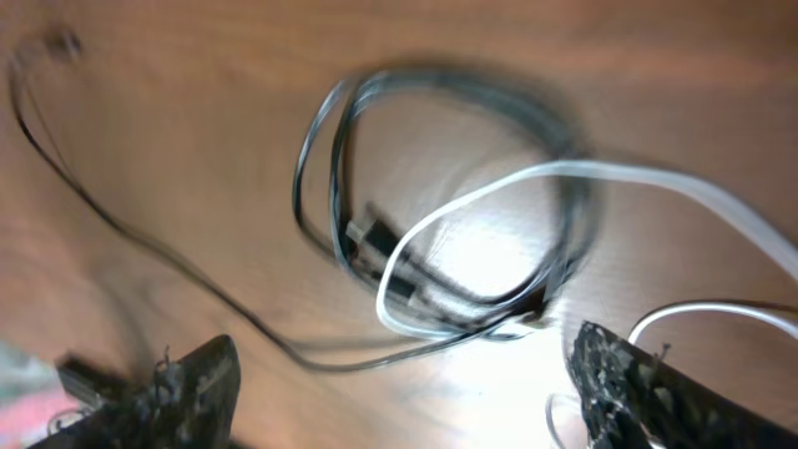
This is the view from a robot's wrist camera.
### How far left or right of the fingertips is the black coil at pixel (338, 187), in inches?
Left by 1.5 inches.

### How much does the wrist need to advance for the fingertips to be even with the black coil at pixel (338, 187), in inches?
~7.0 inches.

